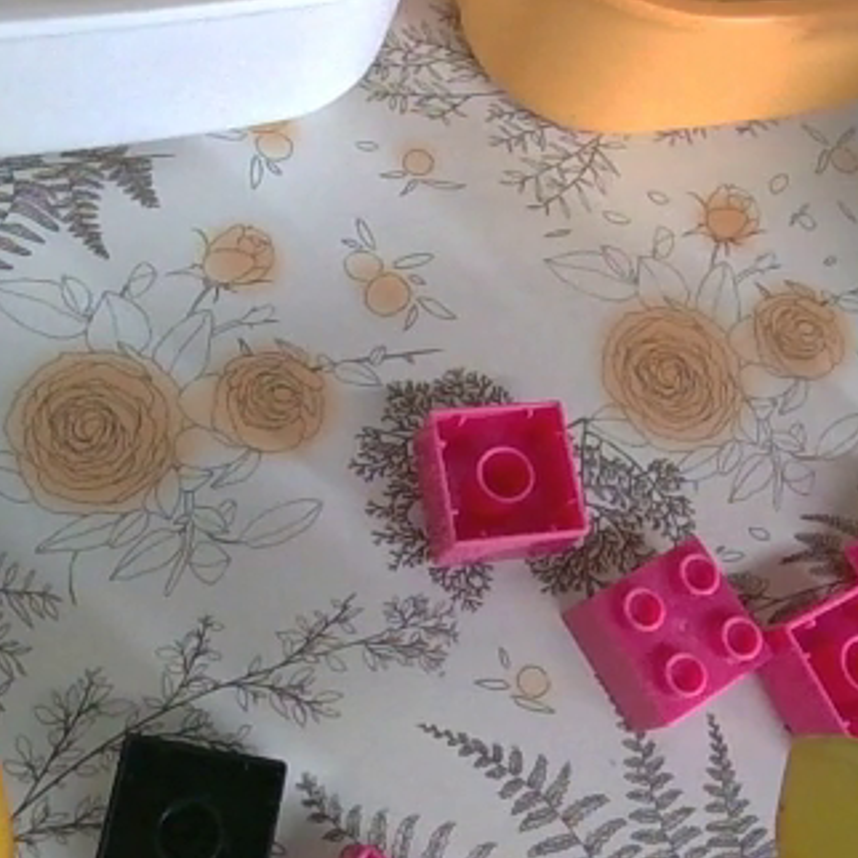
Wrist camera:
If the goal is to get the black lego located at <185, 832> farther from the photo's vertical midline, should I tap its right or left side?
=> right
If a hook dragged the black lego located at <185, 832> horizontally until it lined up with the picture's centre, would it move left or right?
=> right
